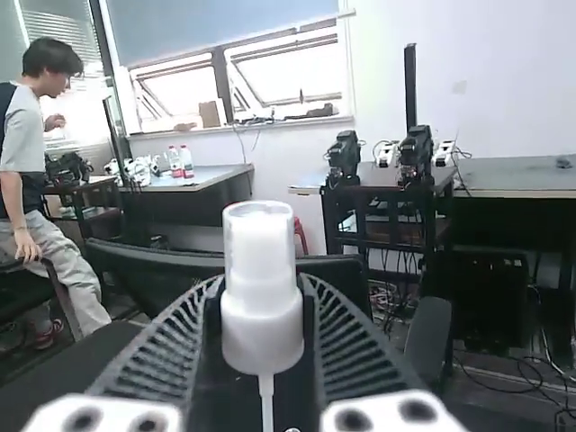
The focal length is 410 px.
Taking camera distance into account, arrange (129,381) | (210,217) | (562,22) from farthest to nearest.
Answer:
1. (210,217)
2. (562,22)
3. (129,381)

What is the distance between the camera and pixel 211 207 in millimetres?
2669

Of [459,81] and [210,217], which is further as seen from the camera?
[210,217]

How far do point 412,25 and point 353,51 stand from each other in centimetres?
31.8

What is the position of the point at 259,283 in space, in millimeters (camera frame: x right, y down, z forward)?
(-6, 19, 113)

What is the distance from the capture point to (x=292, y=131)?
2.47 metres

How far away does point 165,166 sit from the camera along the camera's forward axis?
2631 millimetres

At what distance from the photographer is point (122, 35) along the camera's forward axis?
9.738 ft

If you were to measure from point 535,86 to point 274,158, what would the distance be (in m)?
1.42

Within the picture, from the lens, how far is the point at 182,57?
277.8 cm

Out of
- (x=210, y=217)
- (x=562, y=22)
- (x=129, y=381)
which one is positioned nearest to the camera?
(x=129, y=381)

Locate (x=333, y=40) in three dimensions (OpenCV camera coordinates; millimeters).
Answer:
(279, -942, 2239)

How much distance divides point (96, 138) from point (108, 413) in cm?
330.9

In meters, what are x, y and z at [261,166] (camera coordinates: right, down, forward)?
(-0.136, -0.300, 2.646)

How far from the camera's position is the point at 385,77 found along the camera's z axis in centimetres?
209.4

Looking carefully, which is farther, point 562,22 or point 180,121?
point 180,121

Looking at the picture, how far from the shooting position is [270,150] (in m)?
2.58

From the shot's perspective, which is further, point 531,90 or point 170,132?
point 170,132

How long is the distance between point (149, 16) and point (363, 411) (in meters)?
3.18

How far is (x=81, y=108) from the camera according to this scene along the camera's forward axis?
9.680ft

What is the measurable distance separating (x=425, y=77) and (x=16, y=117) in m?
1.75

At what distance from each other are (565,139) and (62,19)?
10.358ft

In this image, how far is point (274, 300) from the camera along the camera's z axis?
0.12 metres
